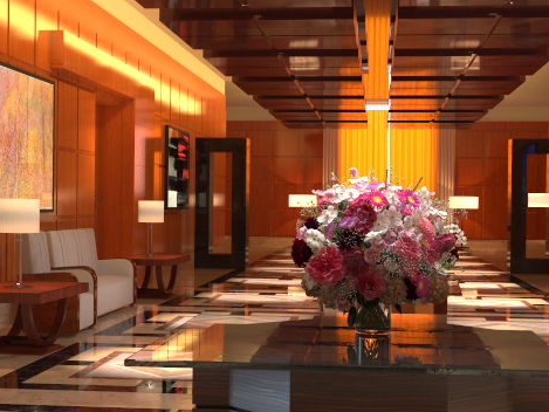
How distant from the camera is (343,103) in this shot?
2091 cm

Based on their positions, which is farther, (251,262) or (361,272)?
(251,262)

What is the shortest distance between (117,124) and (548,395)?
11.8 m

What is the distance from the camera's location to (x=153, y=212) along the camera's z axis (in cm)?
1339

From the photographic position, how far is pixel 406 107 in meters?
21.5

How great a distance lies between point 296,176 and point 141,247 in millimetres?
16069

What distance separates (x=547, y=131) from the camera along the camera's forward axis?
99.8 feet

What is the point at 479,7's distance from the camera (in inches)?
439

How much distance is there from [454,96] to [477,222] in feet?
37.4

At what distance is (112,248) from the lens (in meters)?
14.9

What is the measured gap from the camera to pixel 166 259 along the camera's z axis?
1310 cm

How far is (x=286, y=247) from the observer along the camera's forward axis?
29.6 meters

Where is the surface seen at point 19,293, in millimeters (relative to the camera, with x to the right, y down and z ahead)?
(-1995, 682, 8089)

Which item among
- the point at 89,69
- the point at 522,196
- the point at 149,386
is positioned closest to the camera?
the point at 149,386

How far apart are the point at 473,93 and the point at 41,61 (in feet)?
31.7

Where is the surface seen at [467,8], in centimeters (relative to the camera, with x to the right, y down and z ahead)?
(208, -213, 1122)

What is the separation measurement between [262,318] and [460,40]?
890cm

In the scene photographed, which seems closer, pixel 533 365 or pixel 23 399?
pixel 533 365

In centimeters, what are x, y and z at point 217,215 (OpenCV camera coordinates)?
(-131, 23, 2362)

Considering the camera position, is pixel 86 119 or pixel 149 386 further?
pixel 86 119

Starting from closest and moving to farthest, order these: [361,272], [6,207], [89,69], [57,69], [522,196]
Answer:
[361,272] < [6,207] < [57,69] < [89,69] < [522,196]

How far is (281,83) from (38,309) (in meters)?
8.88

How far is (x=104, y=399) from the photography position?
21.5 feet
